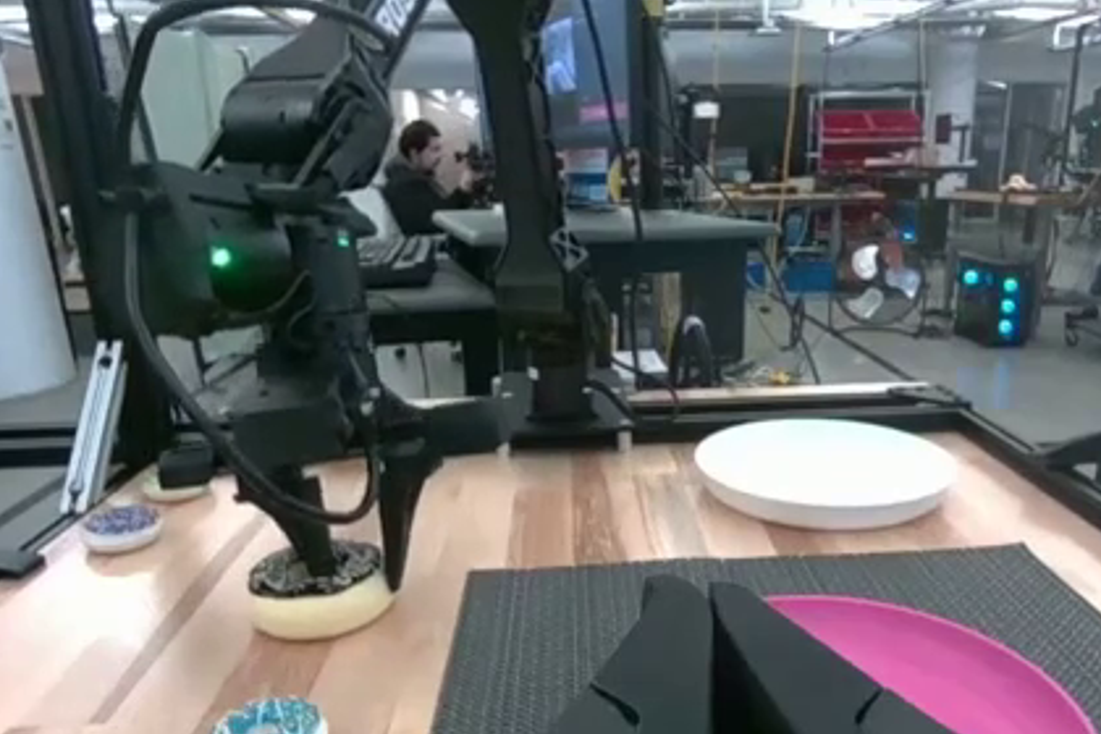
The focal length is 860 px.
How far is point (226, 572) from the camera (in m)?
0.535
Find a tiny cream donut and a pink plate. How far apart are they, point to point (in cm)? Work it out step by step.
Tiny cream donut: pixel (326, 606), depth: about 45.2 cm
Pink plate: pixel (945, 667), depth: about 39.9 cm
Difference in the image plane: about 30.8 cm
Depth difference = 45.2 - 39.9 = 5.3 cm
Distance = sqrt(difference in the image plane^2 + depth difference^2) = sqrt(30.8^2 + 5.3^2) = 31.3 cm
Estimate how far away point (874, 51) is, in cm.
356.5
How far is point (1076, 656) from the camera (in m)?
0.428
